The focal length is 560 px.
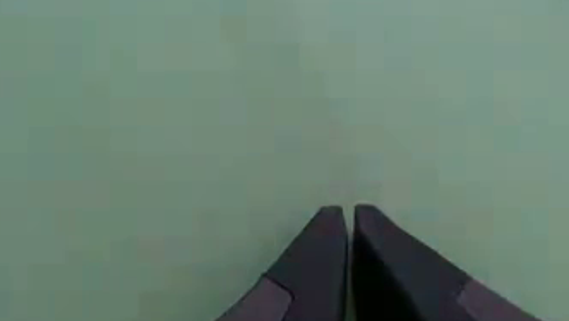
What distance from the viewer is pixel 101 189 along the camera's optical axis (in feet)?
0.364

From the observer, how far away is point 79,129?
0.375 feet

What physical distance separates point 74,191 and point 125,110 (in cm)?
2.0

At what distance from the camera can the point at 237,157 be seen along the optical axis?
0.118m

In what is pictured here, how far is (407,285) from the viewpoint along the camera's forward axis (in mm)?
71

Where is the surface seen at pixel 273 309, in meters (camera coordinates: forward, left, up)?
(0.065, 0.001, -0.017)

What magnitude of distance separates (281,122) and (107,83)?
1.53 inches

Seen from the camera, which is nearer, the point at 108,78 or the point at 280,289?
the point at 280,289

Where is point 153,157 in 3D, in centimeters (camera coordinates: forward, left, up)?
(11.5, 2.7, 0.1)

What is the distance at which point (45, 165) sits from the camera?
111 mm

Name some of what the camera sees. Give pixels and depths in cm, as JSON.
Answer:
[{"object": "green paper", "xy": [69, 28], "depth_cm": 12.2}]

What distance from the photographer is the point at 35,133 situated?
11.3 cm

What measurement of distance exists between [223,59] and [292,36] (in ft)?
0.057

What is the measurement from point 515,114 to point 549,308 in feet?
0.148

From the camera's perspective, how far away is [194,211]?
112mm

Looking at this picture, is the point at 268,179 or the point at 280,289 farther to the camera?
the point at 268,179

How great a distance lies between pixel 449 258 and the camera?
4.59 inches

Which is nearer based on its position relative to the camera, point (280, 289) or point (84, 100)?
point (280, 289)
